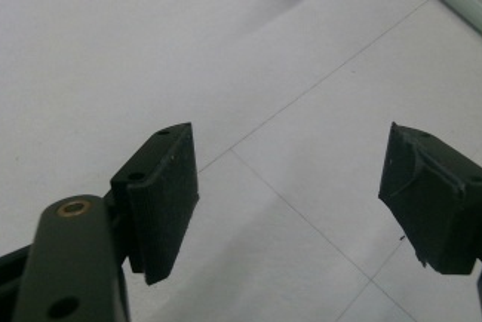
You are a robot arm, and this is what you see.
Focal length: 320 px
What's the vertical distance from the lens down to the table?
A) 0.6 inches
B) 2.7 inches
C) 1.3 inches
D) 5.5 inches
D) 5.5 inches
